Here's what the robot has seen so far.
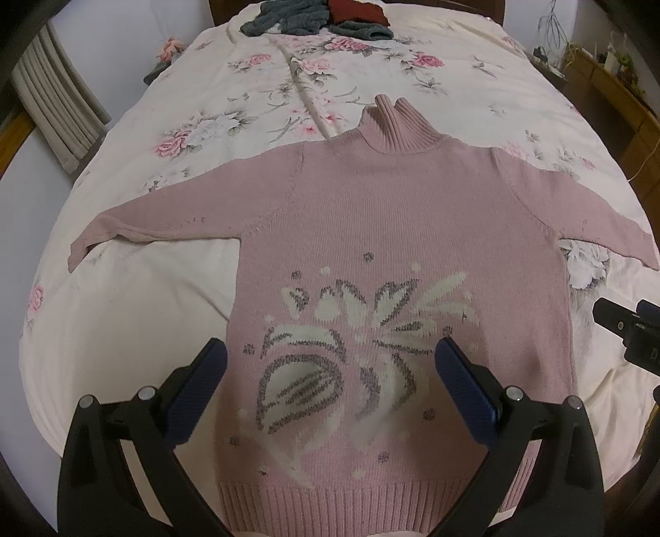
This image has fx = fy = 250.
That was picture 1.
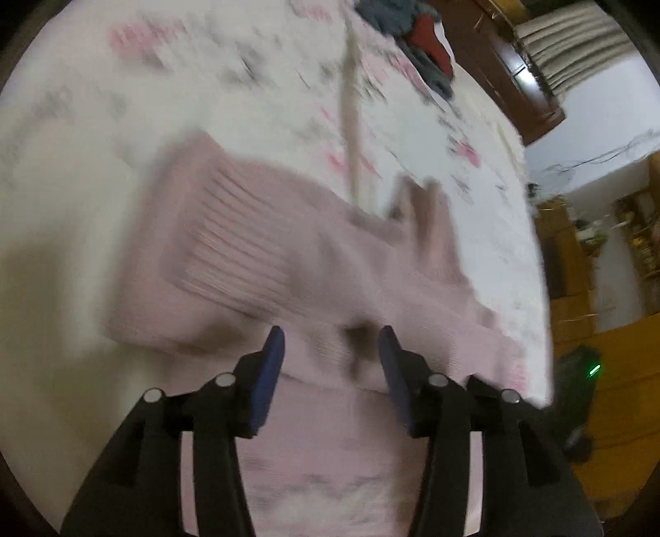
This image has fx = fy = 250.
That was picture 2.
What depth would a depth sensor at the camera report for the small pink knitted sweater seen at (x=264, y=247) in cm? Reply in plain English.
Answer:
The depth of the small pink knitted sweater seen at (x=264, y=247) is 18.0 centimeters.
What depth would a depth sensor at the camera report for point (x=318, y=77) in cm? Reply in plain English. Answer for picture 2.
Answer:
The camera's distance to point (x=318, y=77) comes out to 27.9 centimeters.
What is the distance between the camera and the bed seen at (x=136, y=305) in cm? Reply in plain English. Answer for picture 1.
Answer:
The depth of the bed seen at (x=136, y=305) is 26.4 centimeters.
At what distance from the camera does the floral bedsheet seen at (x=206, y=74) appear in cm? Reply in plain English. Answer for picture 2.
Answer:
From where the picture was taken, the floral bedsheet seen at (x=206, y=74) is about 17.8 centimeters away.
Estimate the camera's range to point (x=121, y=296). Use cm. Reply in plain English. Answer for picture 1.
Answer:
From where the picture was taken, point (x=121, y=296) is about 27.0 centimeters away.
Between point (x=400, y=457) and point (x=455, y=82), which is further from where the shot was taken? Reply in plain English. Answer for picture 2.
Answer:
Ranking point (x=455, y=82) and point (x=400, y=457) by depth, the farther comes out as point (x=455, y=82).
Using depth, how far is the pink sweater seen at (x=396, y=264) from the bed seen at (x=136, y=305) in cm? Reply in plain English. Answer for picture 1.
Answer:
The pink sweater seen at (x=396, y=264) and the bed seen at (x=136, y=305) sit about 33.8 centimeters from each other.
